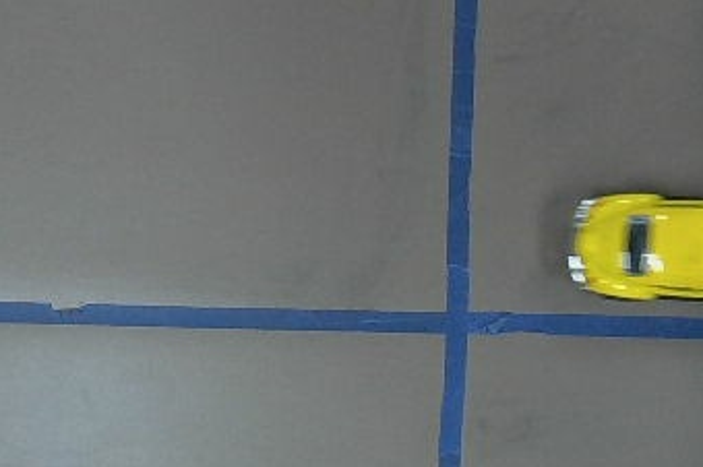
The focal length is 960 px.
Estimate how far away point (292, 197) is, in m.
0.442
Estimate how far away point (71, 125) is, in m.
0.442
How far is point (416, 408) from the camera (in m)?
0.452
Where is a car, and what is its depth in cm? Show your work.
Location: (644, 246)
Edge pixels: (698, 298), (702, 201)
Span in pixels = √((702 − 698)² + (298 − 201)²) = 97 px
Actual span ≈ 4.3 cm
Distance from the camera = focal length × actual span ÷ span in pixels = 960 × 4.3 ÷ 97 = 42.6 cm
